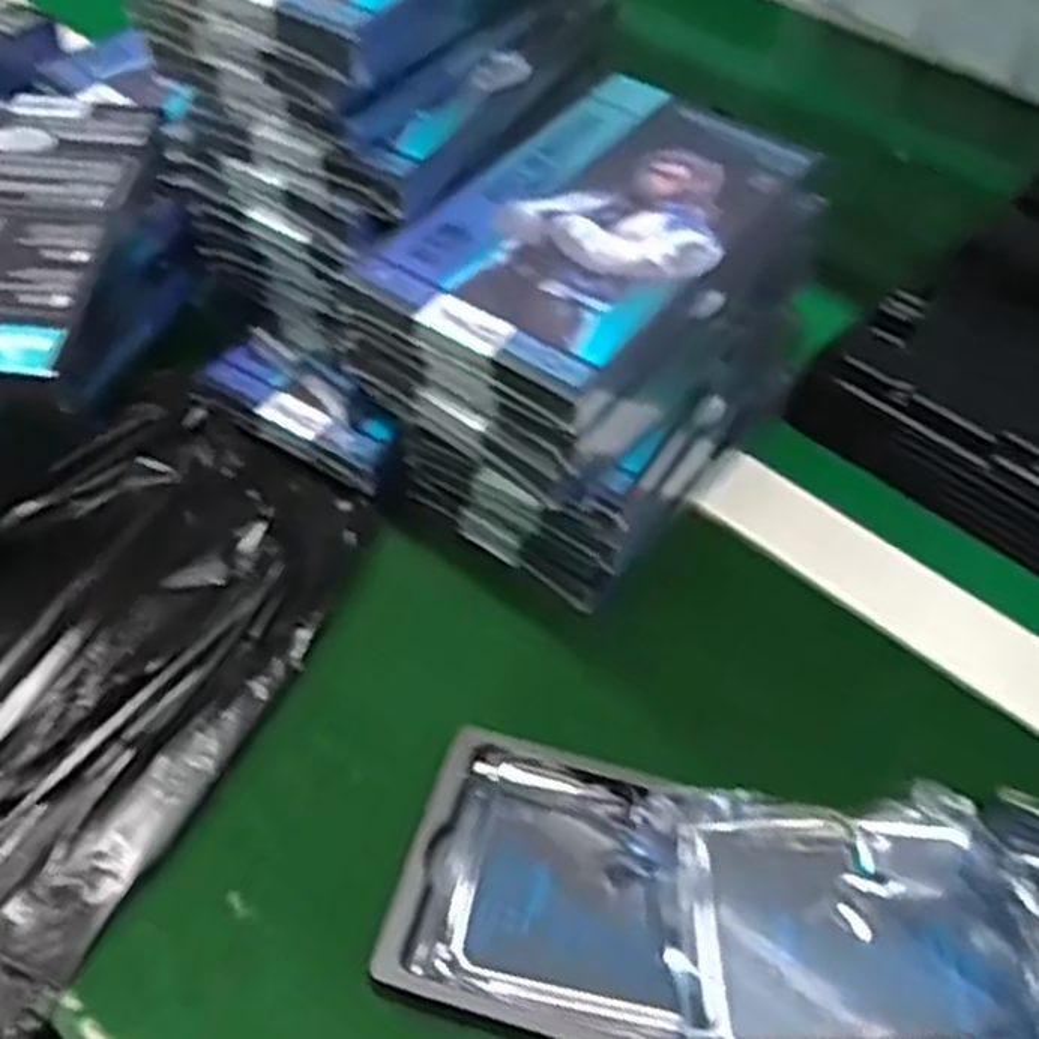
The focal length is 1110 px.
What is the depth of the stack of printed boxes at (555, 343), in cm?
43.7
